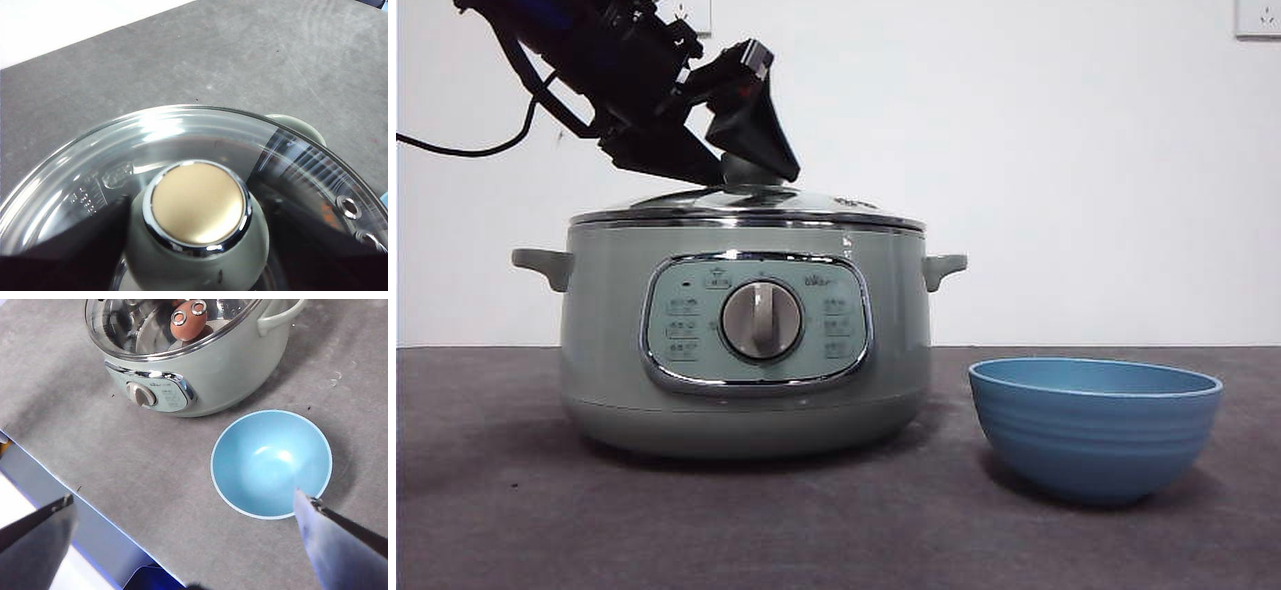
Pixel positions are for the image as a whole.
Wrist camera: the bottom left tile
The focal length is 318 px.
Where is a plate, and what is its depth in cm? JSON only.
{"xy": [271, 460], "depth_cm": 37.2}
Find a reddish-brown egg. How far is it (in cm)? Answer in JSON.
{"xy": [188, 325], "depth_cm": 41.7}
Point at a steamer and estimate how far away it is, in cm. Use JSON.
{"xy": [197, 365], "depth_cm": 33.4}
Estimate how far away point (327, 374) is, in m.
0.408
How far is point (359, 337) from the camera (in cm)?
41.7
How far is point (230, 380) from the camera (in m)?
0.364
